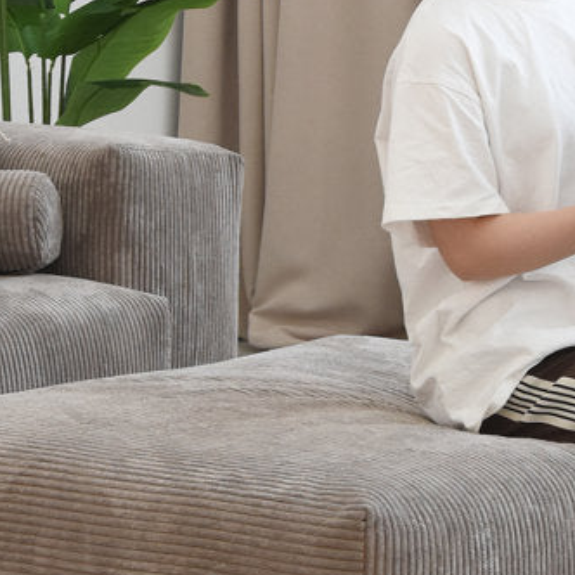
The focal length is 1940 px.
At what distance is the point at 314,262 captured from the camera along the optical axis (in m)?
4.30

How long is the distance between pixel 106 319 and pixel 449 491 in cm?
115

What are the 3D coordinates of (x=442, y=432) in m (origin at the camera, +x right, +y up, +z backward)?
(0.14, -0.13, -1.75)

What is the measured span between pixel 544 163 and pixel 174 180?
1099 mm

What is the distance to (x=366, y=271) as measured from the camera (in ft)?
13.9

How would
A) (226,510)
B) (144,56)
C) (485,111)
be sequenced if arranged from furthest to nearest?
(144,56) → (485,111) → (226,510)

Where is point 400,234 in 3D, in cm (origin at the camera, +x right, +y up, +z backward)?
(11, 5, -185)

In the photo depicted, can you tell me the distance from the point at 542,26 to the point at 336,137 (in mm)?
2415

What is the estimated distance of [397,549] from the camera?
56.9 inches

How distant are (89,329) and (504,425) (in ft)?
2.89

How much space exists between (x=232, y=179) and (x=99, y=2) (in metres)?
0.85

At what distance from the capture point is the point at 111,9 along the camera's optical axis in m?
3.65

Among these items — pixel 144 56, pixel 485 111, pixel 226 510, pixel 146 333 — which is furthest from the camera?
pixel 144 56

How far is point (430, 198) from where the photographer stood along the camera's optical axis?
1.75m

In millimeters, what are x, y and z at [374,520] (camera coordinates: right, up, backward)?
(65, -173, -1436)

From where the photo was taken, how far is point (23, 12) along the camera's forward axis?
3.67m

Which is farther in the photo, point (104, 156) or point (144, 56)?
point (144, 56)

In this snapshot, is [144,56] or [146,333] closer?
[146,333]

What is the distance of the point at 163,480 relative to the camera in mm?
1561

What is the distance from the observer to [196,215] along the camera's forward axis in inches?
113

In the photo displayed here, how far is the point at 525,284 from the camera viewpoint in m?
1.83

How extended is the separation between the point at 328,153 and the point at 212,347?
56.4 inches
